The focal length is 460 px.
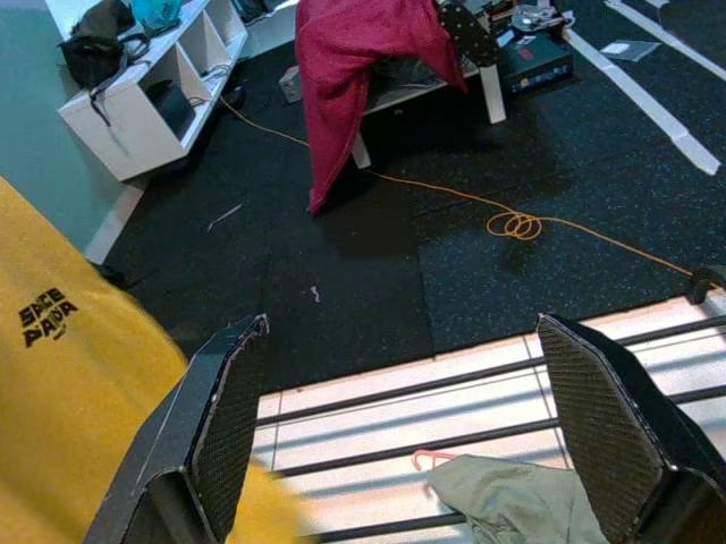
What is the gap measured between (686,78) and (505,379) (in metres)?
1.00

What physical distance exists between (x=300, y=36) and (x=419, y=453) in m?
1.05

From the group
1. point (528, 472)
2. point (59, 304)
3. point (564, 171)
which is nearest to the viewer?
point (59, 304)

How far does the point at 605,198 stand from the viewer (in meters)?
1.06

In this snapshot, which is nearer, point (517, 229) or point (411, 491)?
point (411, 491)

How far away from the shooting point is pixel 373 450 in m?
0.89

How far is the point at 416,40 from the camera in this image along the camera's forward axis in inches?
42.63

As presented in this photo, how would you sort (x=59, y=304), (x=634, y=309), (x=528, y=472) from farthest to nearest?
(x=634, y=309)
(x=528, y=472)
(x=59, y=304)

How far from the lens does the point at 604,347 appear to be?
0.09 metres

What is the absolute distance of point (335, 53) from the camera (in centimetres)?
114.1

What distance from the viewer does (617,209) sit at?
1.03 metres

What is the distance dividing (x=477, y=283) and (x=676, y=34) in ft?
3.52

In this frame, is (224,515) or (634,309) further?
(634,309)

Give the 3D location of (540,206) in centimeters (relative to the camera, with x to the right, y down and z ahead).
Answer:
(43.8, -14.5, 111.9)

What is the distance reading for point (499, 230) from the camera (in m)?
1.12

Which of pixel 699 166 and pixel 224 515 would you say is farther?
pixel 699 166

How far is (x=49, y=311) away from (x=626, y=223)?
1.04 metres

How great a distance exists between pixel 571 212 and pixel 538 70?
0.62 m

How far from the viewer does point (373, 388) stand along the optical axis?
0.97 meters

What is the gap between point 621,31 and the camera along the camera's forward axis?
1.52 meters

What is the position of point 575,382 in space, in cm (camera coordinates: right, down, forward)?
(4.4, 2.4, 9.5)

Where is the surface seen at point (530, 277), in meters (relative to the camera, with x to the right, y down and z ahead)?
(0.367, 0.023, 0.994)

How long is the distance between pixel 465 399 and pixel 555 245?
1.351 feet
